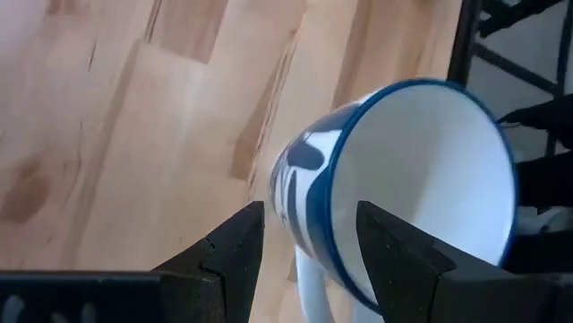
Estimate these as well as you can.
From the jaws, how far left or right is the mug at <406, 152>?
It's 3.9 centimetres to the right.
